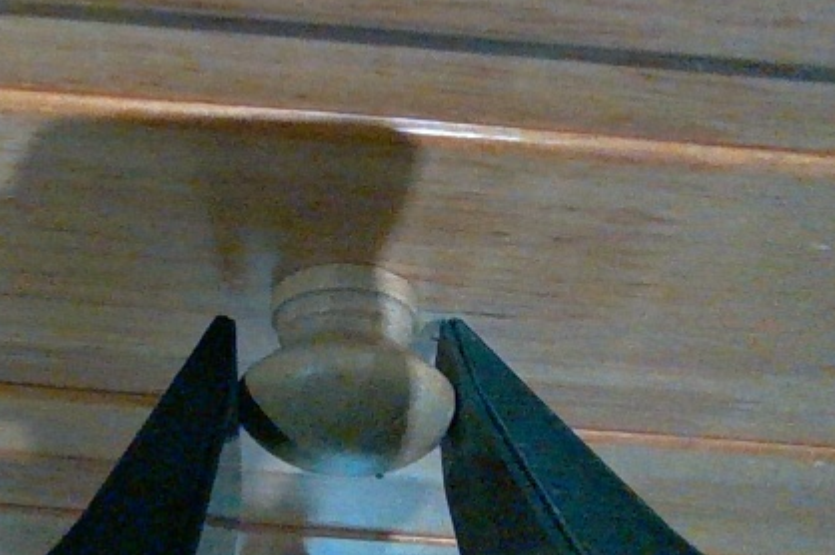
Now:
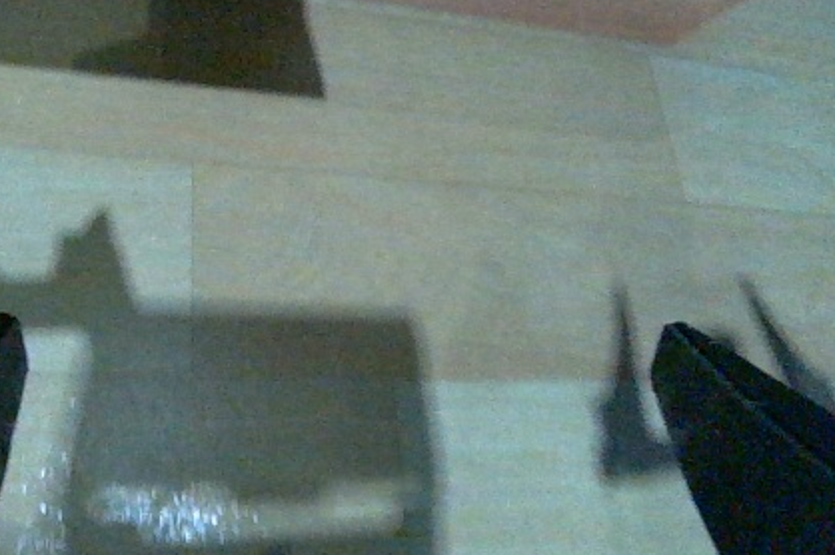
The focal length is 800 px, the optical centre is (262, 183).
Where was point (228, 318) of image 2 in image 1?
out of view
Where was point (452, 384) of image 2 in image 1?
out of view
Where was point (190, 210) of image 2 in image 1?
out of view
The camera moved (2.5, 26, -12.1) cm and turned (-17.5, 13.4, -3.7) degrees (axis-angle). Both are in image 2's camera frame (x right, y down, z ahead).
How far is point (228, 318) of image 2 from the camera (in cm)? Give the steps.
Same point in image 1: out of view, so can't triangulate
Estimated depth ≈ 43.0 cm
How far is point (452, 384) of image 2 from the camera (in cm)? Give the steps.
Same point in image 1: out of view, so can't triangulate
Estimated depth ≈ 45.3 cm
